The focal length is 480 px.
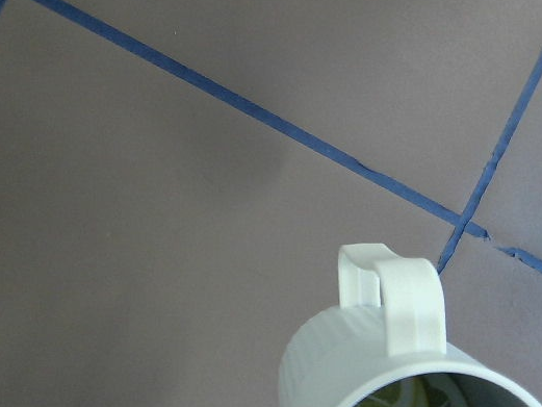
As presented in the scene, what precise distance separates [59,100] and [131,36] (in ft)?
0.231

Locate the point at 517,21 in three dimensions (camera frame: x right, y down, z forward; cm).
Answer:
(20.5, -15.2, 41.1)

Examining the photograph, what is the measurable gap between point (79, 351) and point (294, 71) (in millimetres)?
276

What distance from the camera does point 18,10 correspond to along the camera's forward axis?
34.6 centimetres

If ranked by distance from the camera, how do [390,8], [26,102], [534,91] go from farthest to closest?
1. [534,91]
2. [390,8]
3. [26,102]

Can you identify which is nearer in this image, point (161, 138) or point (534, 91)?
point (161, 138)

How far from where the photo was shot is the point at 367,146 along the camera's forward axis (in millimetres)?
398

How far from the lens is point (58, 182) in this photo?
0.360 meters

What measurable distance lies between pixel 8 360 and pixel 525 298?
436 mm

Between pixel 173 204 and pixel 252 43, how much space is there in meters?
0.138

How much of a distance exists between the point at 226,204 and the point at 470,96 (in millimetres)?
223

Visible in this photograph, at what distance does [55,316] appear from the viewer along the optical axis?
1.202 feet

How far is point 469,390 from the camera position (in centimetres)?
17.9

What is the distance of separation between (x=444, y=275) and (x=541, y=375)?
140 millimetres

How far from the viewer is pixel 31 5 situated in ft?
1.141

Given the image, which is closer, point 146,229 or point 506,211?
point 146,229

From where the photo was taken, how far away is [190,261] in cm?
38.0

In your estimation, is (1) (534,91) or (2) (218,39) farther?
(1) (534,91)

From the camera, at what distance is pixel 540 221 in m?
0.430

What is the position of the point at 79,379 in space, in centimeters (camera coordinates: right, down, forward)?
(-15.0, 13.8, 37.3)

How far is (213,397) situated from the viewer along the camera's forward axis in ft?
1.285

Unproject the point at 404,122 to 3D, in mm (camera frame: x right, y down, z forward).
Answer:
(109, -66, 401)

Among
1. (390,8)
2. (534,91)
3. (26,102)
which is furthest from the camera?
(534,91)
